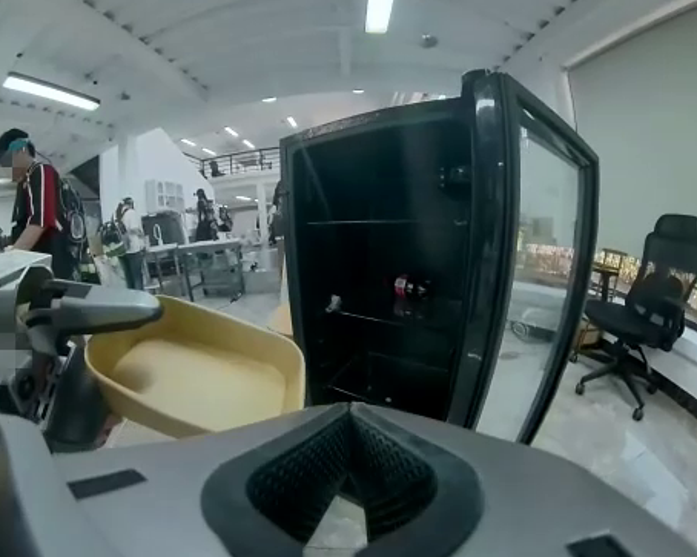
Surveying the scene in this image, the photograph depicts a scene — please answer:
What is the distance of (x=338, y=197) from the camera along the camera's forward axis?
0.46 m

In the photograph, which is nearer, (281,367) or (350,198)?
(281,367)

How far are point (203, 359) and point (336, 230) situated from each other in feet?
1.23

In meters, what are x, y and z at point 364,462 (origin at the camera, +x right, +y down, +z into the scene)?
(0.007, 0.082, 0.085)

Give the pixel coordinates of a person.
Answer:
(34, 207)

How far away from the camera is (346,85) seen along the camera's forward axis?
6.847 ft

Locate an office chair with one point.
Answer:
(651, 299)

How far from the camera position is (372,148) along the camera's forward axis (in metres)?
0.35

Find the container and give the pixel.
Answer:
(191, 376)

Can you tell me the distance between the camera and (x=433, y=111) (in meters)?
0.25

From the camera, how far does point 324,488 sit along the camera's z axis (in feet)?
0.26

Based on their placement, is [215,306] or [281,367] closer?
[281,367]

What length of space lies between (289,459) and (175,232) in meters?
3.96

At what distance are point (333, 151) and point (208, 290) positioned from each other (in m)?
3.16

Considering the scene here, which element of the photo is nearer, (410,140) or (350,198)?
(410,140)

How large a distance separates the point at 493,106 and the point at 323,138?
9.65 inches

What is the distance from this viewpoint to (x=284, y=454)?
0.205 ft

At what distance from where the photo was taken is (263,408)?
190mm

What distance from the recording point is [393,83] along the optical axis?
2043 millimetres

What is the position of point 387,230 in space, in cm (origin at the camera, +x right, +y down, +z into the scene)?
(9.7, -11.9, 56.8)
